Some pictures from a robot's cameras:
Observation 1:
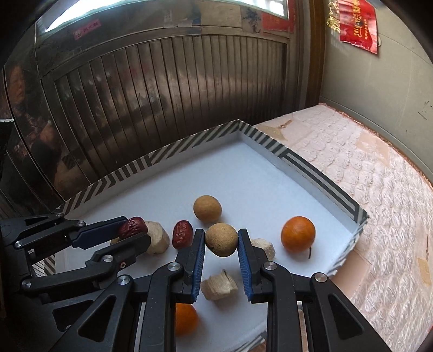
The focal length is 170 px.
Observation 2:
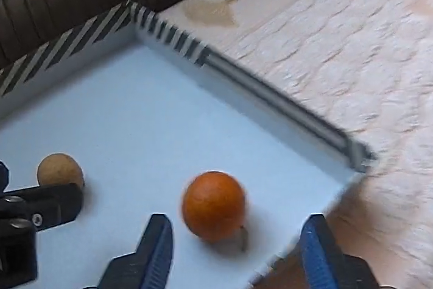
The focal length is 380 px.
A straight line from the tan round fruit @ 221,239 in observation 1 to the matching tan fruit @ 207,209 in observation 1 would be forty-nine millimetres long.
